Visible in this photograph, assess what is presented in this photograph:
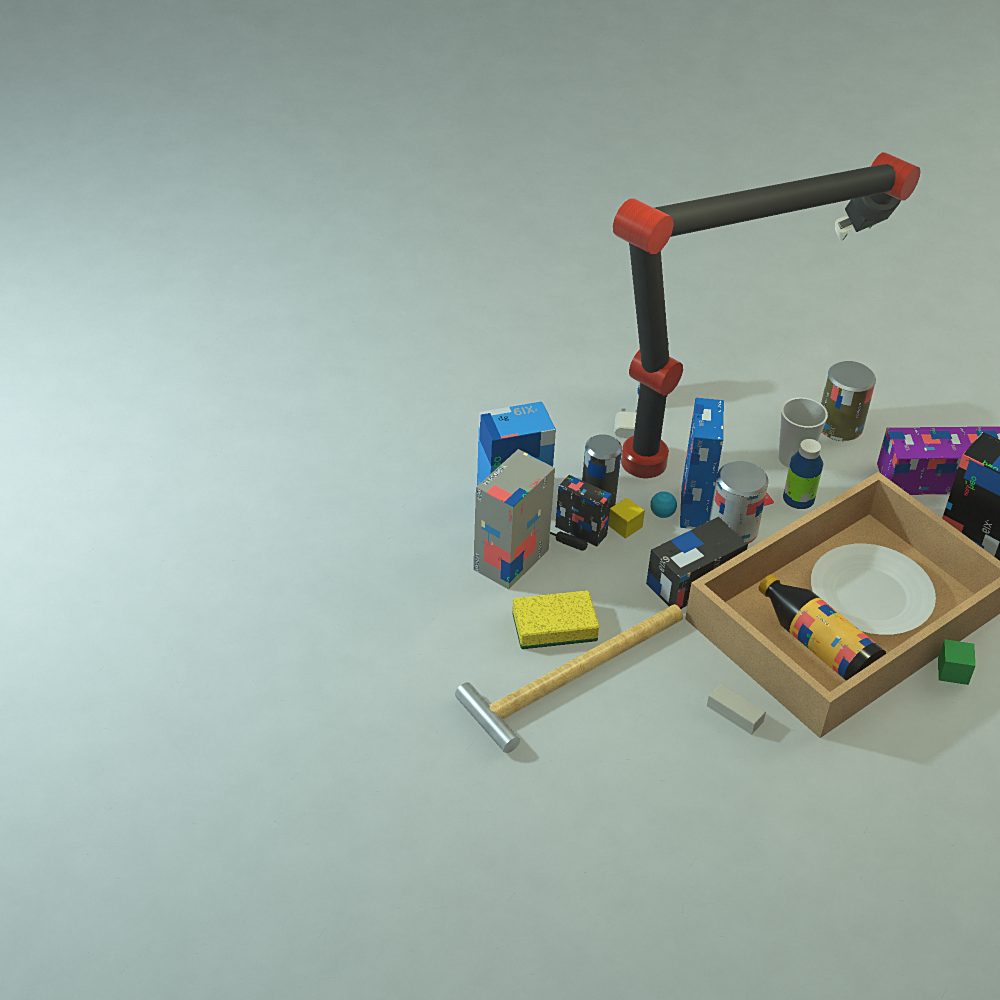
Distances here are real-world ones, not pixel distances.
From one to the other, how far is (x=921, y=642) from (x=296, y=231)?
1381 mm

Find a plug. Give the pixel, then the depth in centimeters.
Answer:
(625,424), 247.0 centimeters

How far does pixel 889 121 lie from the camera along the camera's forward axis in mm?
3211

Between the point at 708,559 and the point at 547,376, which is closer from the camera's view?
the point at 708,559

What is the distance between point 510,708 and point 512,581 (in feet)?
0.78

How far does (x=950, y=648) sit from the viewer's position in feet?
7.00

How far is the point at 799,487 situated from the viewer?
2.35 metres

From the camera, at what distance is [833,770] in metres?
2.03

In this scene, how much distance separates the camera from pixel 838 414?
8.053 ft

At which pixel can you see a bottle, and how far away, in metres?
(821, 628), 2.123 metres

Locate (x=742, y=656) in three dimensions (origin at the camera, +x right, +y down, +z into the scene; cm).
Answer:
(32.9, 21.2, 213.2)

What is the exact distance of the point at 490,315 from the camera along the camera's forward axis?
8.852 feet

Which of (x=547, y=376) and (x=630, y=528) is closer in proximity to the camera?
(x=630, y=528)

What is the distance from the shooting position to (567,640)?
7.089ft

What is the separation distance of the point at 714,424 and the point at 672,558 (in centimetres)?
20.4

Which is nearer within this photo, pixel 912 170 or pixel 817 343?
pixel 912 170

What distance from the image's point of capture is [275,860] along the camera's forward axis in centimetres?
190.4

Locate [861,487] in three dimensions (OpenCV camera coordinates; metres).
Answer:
(0.531, -0.018, 2.307)

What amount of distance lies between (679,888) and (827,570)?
58.1cm
